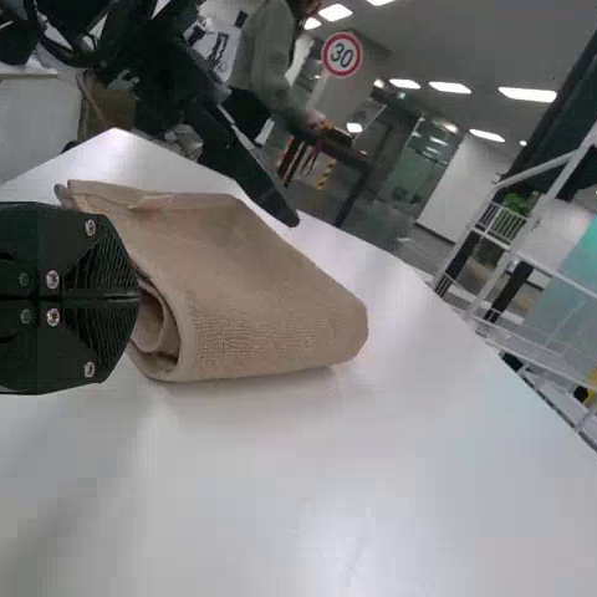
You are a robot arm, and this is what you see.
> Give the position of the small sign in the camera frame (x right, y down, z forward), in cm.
(41.4, -253.4, 507.3)
